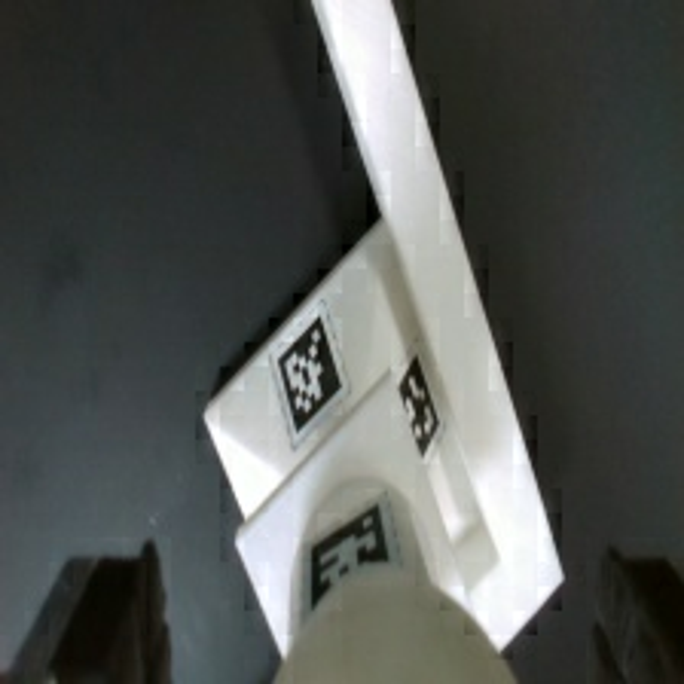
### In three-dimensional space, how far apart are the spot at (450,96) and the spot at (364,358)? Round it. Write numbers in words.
Seven centimetres

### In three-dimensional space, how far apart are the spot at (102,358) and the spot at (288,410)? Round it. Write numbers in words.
Eight centimetres

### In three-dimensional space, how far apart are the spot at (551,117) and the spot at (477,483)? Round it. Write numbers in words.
Nine centimetres

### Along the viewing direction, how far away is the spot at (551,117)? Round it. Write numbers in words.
Twenty centimetres

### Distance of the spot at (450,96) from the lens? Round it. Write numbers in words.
Twenty centimetres

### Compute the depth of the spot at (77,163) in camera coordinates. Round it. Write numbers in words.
Nineteen centimetres

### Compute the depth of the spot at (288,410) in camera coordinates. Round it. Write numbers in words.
Nineteen centimetres

